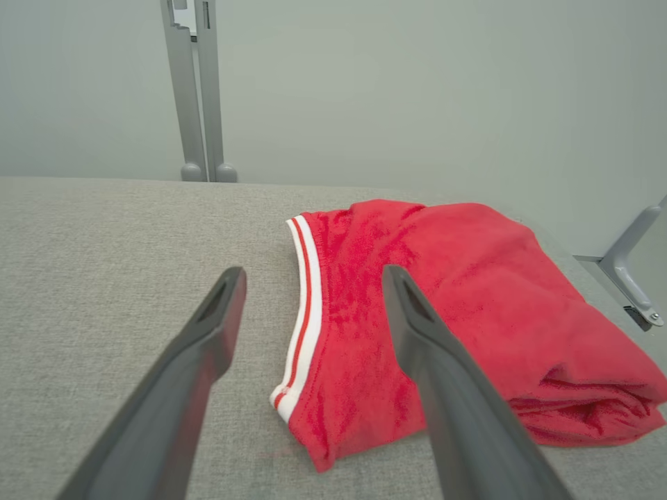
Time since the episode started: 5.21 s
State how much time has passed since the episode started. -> 5.21 s
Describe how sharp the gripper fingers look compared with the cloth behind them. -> The gripper fingers look blurry, while the cloth behind them is in clearer focus.
What's the camera depth reading for the point at (481, 28)? -> Approximately 0.566 meters.
Report the point-to-point distance between the garment located at (467, 305) and the point at (539, 24). -> Approximately 0.606 meters.
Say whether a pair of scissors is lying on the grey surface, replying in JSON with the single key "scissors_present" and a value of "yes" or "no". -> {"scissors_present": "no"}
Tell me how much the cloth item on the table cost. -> The photo doesn't show a price, so I can't tell what it cost.
